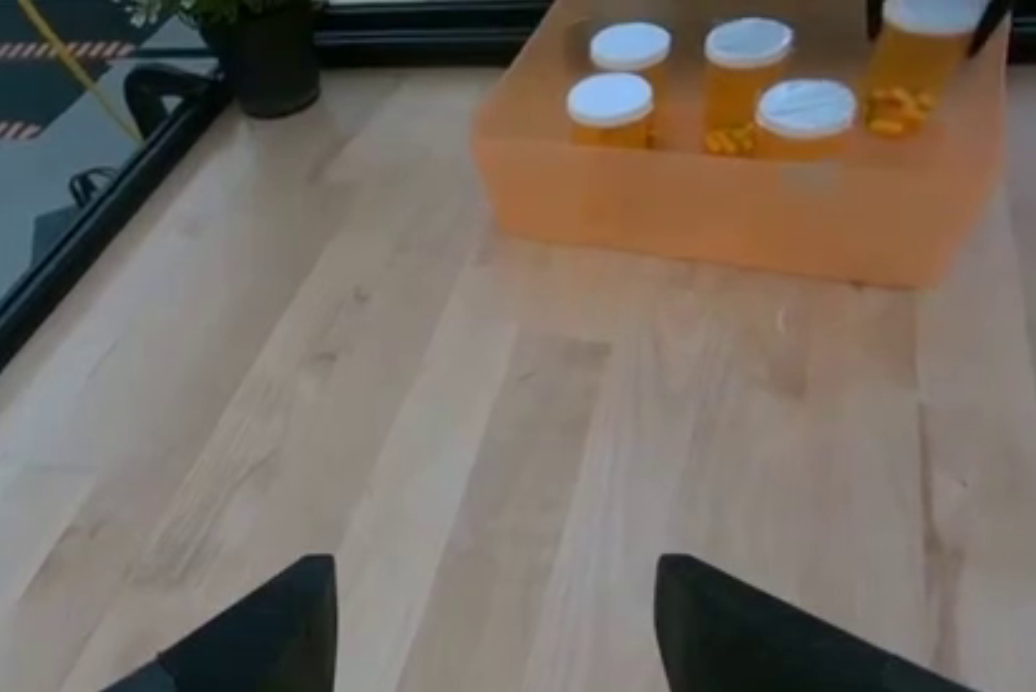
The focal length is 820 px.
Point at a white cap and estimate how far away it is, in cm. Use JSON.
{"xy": [753, 41], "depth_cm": 44.8}
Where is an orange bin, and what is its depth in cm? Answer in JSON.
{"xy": [863, 217], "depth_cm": 38.1}
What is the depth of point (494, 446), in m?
0.384
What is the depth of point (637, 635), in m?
0.314
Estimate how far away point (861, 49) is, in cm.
48.7
